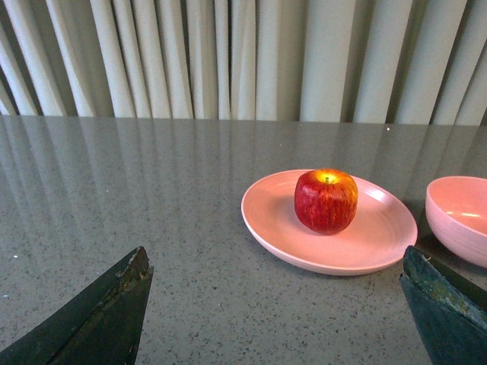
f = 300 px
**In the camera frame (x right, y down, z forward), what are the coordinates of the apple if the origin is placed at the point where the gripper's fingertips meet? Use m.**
[0.077, -0.016, 0.210]

